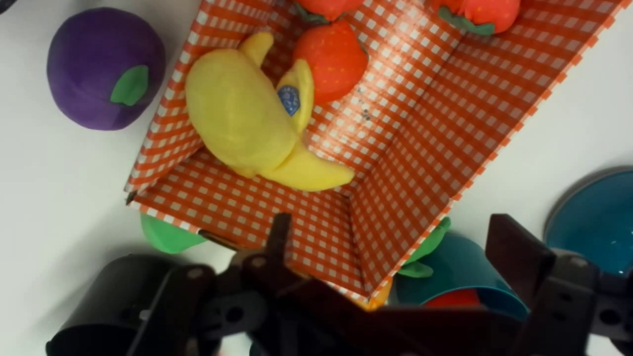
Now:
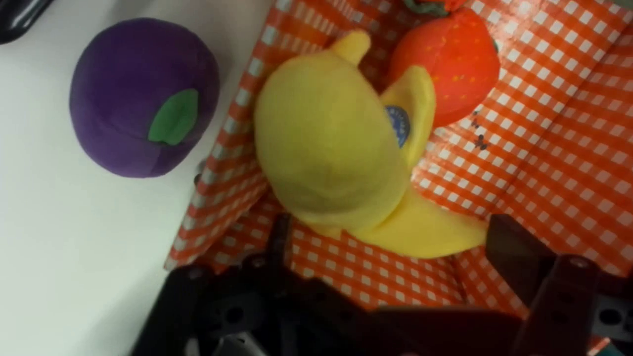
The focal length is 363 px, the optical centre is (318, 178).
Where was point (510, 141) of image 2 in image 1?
[387, 115]
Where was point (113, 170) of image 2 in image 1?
[82, 124]
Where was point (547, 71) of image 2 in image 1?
[410, 65]
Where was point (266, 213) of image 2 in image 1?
[202, 161]
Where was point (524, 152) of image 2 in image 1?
[397, 123]
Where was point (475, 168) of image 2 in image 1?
[363, 134]
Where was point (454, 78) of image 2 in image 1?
[329, 69]
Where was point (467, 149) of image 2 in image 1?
[356, 119]
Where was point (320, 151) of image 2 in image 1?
[225, 113]
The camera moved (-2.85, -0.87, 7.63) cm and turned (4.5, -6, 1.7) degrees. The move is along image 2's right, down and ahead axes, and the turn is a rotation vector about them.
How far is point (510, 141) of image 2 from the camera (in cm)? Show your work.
Same point in image 1: (387, 115)
Lens distortion: small
Without the rotation = (387, 115) rotated by (-4.5, 6, -1.7) degrees = (425, 140)
Parallax in x = 425 - 510 = -85 px
Pixels from centre = 425 - 318 = 107 px
Depth = (focal length * move right - pixels from centre * move ahead) / parallax = (363 * (-2.85) - 107 * 7.63) / (-85) = (-1034.55 - 816.41) / (-85) = -1850.96 / (-85) = 21.8 cm
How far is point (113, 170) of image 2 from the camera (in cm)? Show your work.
Same point in image 1: (82, 124)
Lens distortion: small
Without the rotation = (82, 124) rotated by (-4.5, 6, -1.7) degrees = (133, 161)
Parallax in x = 133 - 113 = 20 px
Pixels from centre = 133 - 318 = -185 px
Depth = (focal length * move right - pixels from centre * move ahead) / parallax = (363 * (-2.85) - (-185) * 7.63) / 20 = (-1034.55 - (-1411.55)) / 20 = 377 / 20 = 18.9 cm
